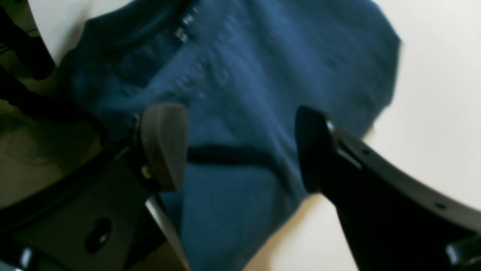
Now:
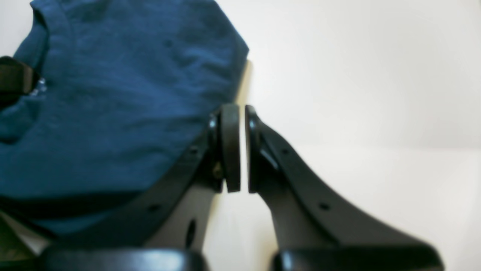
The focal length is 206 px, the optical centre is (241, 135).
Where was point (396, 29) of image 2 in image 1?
out of view
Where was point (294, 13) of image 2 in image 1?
[468, 95]
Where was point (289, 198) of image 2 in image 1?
on the gripper
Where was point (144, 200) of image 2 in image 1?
on the gripper
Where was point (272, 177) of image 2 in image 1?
on the gripper
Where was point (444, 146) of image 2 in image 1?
out of view
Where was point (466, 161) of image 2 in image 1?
out of view
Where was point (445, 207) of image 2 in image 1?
out of view
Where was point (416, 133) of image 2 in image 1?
out of view
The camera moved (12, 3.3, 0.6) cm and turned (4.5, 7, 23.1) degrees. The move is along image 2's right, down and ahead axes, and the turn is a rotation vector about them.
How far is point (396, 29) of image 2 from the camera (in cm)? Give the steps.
In image 1: out of view, so can't triangulate
Depth by eye: about 24.5 cm
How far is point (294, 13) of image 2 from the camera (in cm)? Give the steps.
In image 1: (468, 95)
Lens distortion: too large to triangulate
Depth by eye: about 24.5 cm
